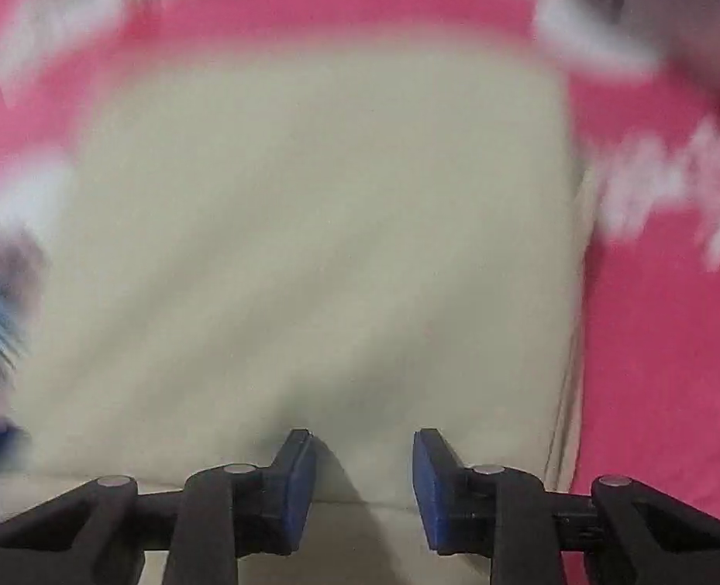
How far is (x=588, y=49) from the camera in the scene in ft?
0.92

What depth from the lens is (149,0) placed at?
43.0 cm

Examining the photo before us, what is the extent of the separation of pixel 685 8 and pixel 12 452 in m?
0.31

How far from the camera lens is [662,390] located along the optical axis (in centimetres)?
18.7

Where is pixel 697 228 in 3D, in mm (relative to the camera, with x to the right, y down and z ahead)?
(141, -28, 212)

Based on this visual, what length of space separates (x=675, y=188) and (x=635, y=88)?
67 mm

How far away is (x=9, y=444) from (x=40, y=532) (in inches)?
4.83

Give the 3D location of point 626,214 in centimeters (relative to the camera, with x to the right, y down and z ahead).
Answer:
(11.3, -3.4, 22.6)

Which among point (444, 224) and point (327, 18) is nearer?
point (444, 224)

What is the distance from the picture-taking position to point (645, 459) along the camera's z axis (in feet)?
0.58

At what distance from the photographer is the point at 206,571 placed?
6.5 cm

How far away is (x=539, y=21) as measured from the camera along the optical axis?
30.0cm

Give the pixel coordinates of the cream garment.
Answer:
(325, 240)

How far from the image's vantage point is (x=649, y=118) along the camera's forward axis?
0.25 meters

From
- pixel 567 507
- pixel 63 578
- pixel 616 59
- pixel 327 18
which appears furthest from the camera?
pixel 327 18

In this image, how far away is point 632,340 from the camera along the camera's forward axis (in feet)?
0.66
